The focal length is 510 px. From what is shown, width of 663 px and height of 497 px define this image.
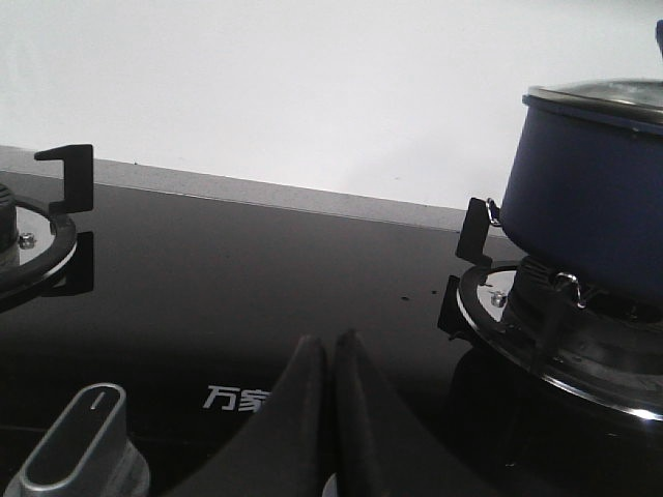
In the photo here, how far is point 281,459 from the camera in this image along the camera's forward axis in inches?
2.65

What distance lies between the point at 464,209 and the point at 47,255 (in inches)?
16.78

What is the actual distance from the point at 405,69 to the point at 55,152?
1.117 feet

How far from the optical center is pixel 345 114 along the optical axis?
1.801ft

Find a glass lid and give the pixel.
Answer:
[605, 97]

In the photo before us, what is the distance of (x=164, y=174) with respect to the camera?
1.784 feet

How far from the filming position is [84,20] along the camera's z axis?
1.653 ft

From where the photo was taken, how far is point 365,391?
0.087m

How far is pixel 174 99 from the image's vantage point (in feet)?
1.757

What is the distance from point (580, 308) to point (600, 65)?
37.4 cm

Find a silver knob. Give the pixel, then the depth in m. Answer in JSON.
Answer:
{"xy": [78, 439], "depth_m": 0.155}

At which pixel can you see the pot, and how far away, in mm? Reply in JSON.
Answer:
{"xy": [591, 211], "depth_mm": 264}

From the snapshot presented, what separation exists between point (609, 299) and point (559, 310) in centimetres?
2.7

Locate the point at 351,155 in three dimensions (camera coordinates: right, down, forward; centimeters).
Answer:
(2.2, -8.0, 56.6)

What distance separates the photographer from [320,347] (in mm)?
105

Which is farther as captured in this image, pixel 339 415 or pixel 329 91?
pixel 329 91

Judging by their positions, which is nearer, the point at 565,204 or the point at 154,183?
the point at 565,204

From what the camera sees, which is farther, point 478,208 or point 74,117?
point 74,117

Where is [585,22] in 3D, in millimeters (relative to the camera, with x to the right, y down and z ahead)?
(259, -210, 526)

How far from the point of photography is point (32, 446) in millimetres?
199
